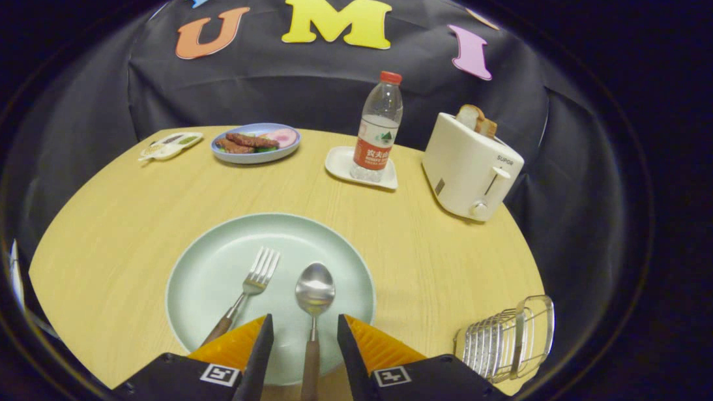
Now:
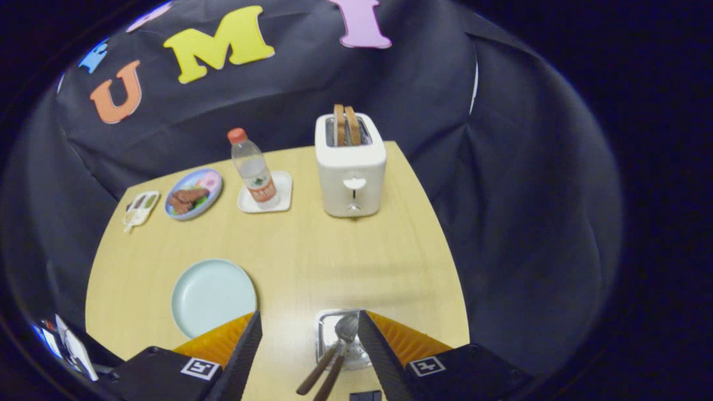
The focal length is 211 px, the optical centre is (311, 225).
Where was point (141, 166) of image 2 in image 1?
[186, 111]
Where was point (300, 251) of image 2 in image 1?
[417, 240]
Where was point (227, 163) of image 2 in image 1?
[303, 132]
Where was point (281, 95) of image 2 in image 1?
hidden
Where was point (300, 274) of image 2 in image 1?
[421, 270]
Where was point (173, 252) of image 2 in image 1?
[202, 198]
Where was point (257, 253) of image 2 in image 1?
[355, 229]
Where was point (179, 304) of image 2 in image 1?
[184, 279]
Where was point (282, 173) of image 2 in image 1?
hidden
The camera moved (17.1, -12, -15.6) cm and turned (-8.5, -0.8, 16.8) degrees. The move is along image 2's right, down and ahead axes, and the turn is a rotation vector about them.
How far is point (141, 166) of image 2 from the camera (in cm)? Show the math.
Same point in image 1: (186, 111)
Lens distortion: too large to triangulate
Depth ≈ 68.7 cm
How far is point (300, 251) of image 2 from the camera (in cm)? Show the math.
Same point in image 1: (417, 240)
Lens distortion: too large to triangulate
Depth ≈ 42.3 cm
